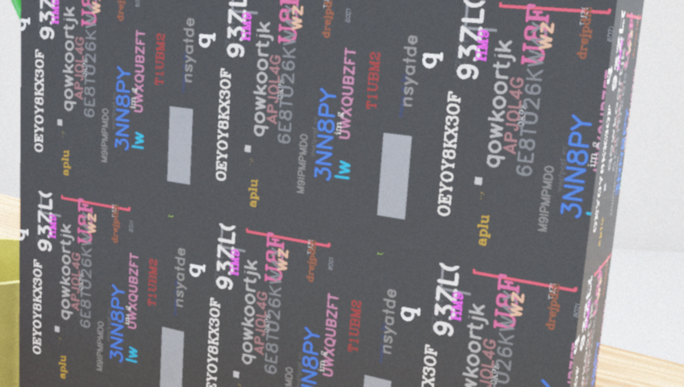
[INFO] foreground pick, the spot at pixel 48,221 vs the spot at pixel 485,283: the spot at pixel 485,283
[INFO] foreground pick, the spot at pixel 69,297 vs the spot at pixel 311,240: the spot at pixel 311,240
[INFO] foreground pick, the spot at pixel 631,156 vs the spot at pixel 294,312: the spot at pixel 294,312
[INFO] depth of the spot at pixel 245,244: 322 mm
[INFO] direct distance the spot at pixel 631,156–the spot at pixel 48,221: 3442 mm
